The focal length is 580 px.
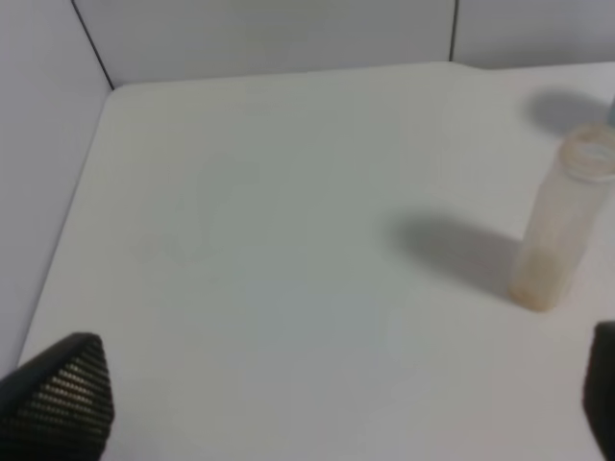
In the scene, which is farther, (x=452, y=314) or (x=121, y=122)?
(x=121, y=122)

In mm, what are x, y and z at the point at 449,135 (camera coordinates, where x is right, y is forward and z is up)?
(148, 609, 95)

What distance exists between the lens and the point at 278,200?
1.866 feet

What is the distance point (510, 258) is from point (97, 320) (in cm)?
34.8

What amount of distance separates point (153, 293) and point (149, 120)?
0.260 m

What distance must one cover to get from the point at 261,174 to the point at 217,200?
0.054 meters

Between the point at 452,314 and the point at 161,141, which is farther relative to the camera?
the point at 161,141

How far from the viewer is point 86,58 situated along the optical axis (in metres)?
0.672

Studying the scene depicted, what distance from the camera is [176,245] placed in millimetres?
541

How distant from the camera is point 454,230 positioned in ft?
1.699

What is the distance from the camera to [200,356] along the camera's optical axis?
0.456 metres

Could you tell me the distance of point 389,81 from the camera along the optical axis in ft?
2.263

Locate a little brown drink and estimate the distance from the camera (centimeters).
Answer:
(533,284), 44.4 centimeters

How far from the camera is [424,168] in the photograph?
578 mm

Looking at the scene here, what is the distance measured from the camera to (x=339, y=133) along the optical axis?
631 millimetres

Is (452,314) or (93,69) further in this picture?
(93,69)

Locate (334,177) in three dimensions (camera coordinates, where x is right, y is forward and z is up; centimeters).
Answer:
(2.8, 58.3, 5.0)

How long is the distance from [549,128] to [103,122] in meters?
0.495
